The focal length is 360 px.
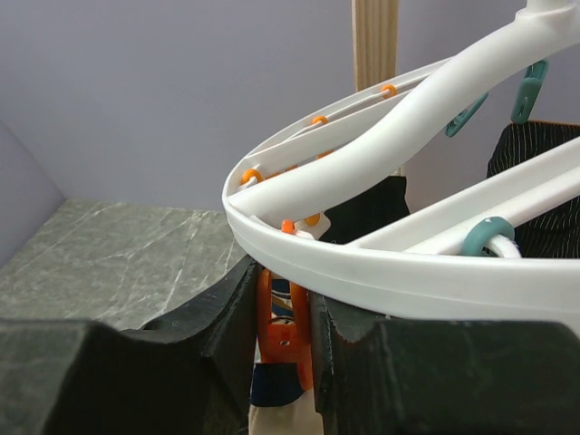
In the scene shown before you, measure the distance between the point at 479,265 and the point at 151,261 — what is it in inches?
30.80

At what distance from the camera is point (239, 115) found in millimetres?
635

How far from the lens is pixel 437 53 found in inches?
18.16

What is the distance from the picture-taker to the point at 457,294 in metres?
0.08

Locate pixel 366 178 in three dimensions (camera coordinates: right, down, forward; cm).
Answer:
(2.9, -1.6, 15.0)

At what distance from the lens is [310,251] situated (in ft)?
0.34

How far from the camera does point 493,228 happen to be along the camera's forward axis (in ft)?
0.32

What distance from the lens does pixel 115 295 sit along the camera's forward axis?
71.8 cm

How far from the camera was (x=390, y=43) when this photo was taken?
397 millimetres

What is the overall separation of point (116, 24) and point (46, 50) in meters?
0.18

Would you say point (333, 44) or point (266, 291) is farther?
point (333, 44)

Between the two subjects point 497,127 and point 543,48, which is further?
point 497,127

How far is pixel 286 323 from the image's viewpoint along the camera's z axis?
0.442 ft

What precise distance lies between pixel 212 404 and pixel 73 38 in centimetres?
74.1

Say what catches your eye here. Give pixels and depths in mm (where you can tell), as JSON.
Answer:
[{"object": "orange clip", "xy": [288, 331], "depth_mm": 131}, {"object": "beige underwear", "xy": [276, 424]}]

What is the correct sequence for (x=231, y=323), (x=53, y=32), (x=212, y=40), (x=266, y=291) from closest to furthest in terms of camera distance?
(x=231, y=323), (x=266, y=291), (x=212, y=40), (x=53, y=32)

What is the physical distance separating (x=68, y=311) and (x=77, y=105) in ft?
1.38

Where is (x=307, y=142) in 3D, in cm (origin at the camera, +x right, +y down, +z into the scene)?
(0.6, -4.0, 19.5)
